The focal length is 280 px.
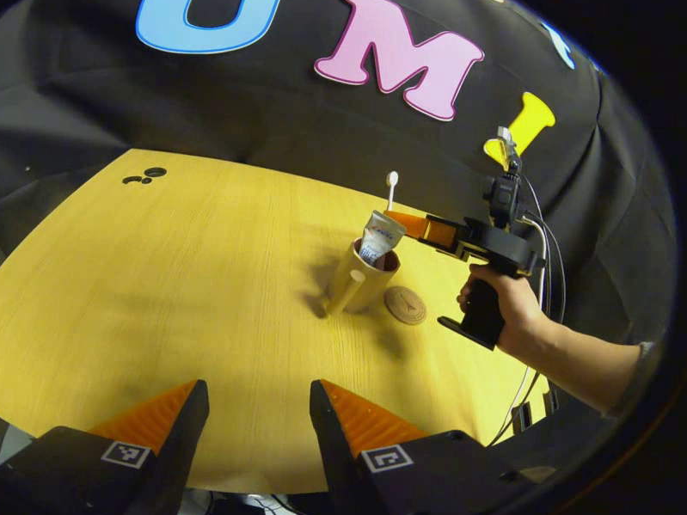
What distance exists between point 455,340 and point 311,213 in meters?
0.420

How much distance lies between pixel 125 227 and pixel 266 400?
15.06 inches

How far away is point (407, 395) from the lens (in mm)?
350

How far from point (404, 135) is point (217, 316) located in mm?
609

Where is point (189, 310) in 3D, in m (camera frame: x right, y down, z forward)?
(-0.194, 0.079, 0.307)

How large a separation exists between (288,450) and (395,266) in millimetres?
312

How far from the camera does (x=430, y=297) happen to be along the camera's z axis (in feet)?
1.781

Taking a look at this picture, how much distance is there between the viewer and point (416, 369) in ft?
1.288

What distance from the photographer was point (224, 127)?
526 mm

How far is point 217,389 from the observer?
0.251 metres

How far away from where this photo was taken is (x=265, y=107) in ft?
1.656

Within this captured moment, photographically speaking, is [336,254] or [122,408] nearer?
[122,408]

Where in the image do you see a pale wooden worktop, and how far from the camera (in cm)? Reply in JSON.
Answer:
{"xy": [162, 292], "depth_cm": 30.6}

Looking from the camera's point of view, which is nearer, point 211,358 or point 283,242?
point 211,358

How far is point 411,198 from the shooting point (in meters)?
0.791

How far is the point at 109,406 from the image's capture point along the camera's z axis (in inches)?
6.63

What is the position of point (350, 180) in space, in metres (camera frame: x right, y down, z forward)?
(0.027, -0.231, 0.720)

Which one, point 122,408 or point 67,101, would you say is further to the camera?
point 67,101

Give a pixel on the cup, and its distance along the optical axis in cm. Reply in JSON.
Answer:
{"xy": [361, 279], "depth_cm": 34.6}
